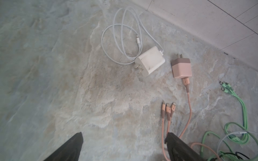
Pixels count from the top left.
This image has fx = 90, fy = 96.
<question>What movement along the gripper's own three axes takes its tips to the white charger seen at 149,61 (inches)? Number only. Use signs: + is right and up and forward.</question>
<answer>[+2.4, +1.6, +5.7]</answer>
